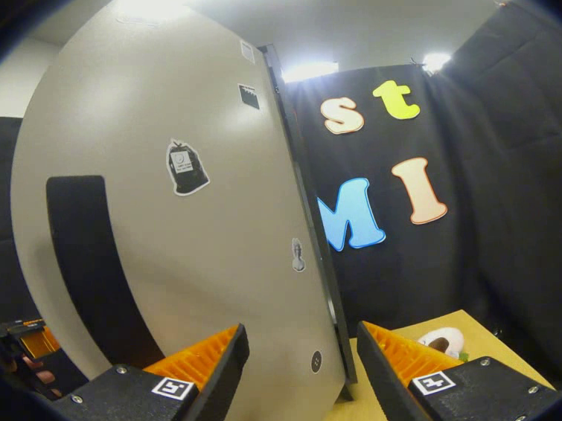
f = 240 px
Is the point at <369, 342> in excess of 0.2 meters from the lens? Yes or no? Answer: no
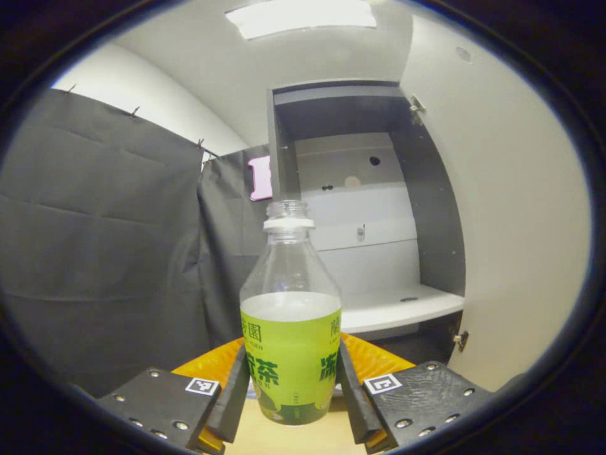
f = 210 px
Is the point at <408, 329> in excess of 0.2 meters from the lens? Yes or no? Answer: yes
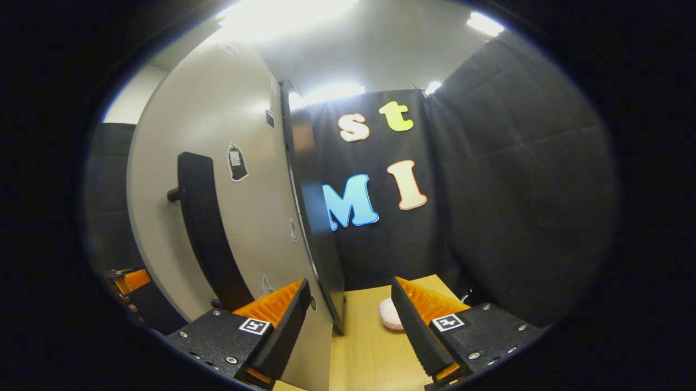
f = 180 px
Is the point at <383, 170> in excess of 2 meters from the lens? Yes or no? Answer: no
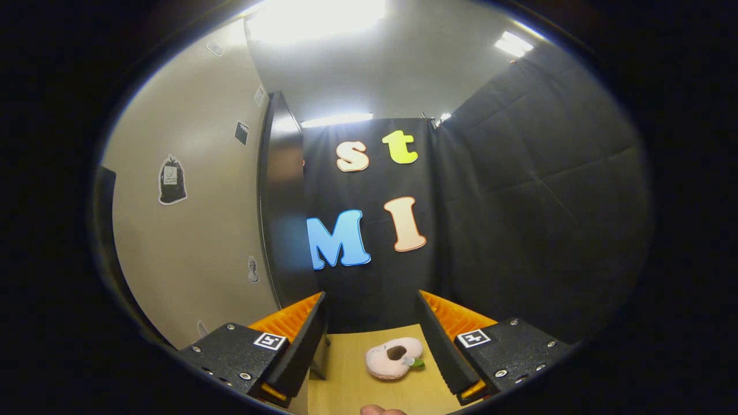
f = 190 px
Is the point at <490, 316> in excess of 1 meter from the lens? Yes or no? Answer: no
